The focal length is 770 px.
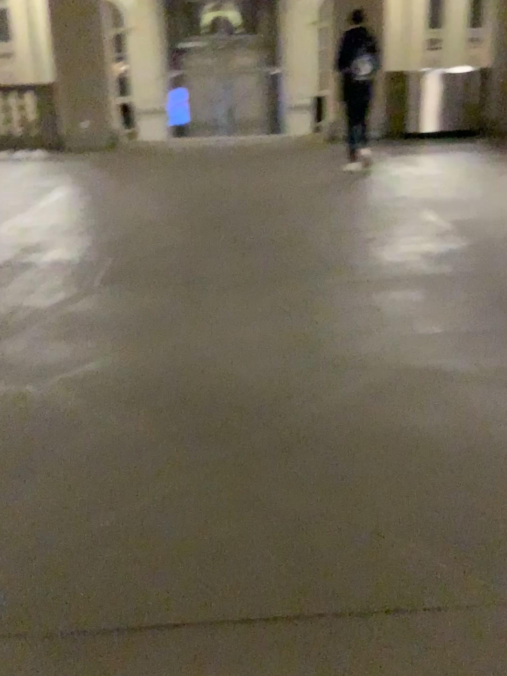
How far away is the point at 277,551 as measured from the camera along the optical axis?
216cm

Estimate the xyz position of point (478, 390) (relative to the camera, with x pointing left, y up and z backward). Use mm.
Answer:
(-925, -213, -3130)

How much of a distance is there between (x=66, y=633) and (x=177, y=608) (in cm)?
28

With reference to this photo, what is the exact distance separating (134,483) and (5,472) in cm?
47

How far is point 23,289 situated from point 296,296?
172cm

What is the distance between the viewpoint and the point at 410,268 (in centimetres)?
495

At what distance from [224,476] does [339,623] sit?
0.80 meters

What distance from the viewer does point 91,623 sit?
191 centimetres

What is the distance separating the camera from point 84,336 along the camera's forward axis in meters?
3.96

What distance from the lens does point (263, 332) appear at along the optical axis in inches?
153

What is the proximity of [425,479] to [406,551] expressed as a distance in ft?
1.31

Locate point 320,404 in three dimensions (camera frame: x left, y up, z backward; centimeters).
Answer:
(-27, -27, -306)

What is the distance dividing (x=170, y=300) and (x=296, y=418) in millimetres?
1741

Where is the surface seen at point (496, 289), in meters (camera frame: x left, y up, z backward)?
(-1.42, 0.28, -4.46)

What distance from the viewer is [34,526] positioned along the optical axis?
2.33m

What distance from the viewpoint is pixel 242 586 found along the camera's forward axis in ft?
6.62

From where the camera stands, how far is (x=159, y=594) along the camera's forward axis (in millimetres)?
2001

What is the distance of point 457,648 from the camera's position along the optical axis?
1769 millimetres
